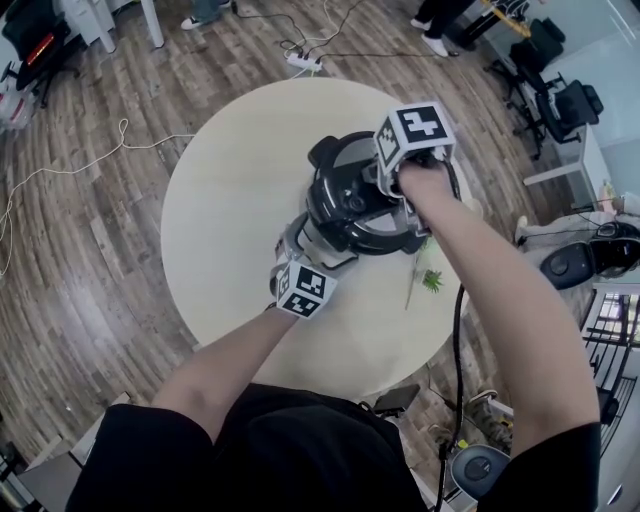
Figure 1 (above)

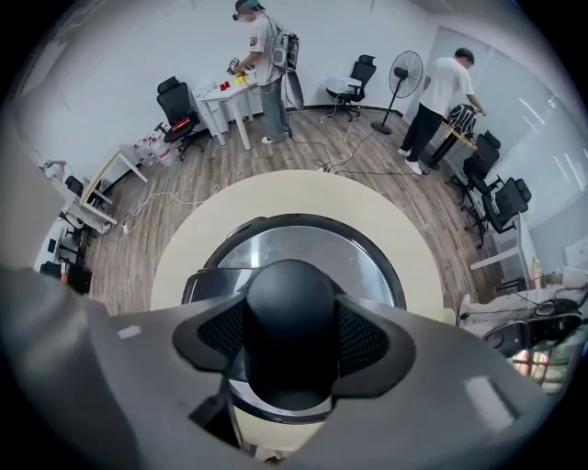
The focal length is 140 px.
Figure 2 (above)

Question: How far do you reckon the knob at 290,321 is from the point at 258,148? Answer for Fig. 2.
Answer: 6.8 ft

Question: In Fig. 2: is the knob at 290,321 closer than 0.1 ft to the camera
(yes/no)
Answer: No

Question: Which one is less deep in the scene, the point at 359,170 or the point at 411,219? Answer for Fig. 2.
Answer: The point at 411,219

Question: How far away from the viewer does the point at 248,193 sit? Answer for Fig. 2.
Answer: 1.6 ft

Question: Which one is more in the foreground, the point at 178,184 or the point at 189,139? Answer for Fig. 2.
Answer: The point at 178,184

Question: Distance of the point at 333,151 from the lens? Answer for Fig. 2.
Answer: 5.3 ft

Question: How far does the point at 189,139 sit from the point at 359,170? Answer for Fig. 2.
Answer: 9.2 ft

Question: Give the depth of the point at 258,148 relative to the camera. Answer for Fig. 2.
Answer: 5.7 ft

